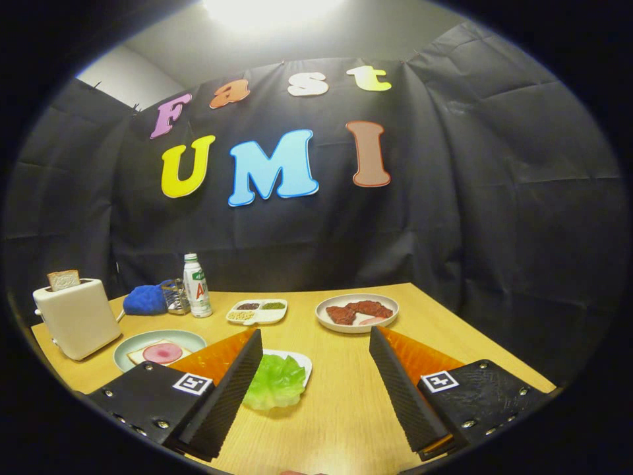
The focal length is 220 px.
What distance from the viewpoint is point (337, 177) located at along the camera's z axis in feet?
2.043

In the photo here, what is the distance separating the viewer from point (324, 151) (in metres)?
0.622

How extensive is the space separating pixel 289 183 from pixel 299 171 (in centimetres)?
5.6

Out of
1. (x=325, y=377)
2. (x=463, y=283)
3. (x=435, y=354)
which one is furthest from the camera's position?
(x=463, y=283)

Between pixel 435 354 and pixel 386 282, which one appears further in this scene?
pixel 386 282

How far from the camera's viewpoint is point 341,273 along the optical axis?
624 mm

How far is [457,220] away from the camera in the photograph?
0.591 m

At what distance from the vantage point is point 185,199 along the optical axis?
0.685 meters

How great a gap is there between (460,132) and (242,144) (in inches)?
29.35

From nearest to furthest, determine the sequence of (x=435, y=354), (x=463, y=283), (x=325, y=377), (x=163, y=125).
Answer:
(x=435, y=354), (x=325, y=377), (x=463, y=283), (x=163, y=125)

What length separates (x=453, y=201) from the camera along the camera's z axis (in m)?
0.587

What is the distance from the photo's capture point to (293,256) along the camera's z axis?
0.634m

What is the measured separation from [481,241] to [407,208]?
0.920ft

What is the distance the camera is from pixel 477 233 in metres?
0.552

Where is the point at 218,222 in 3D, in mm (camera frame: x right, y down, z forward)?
(-324, -59, 664)

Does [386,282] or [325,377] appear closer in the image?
[325,377]

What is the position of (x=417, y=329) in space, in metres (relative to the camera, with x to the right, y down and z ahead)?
(0.164, 0.169, 0.292)

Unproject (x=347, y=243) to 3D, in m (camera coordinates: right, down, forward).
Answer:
(0.089, 0.018, 0.624)

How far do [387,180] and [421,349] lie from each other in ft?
1.961

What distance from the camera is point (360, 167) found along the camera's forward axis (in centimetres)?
61.1

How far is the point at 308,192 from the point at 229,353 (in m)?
0.586

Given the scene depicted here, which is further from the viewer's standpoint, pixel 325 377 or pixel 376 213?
pixel 376 213

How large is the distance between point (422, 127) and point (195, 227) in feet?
2.784
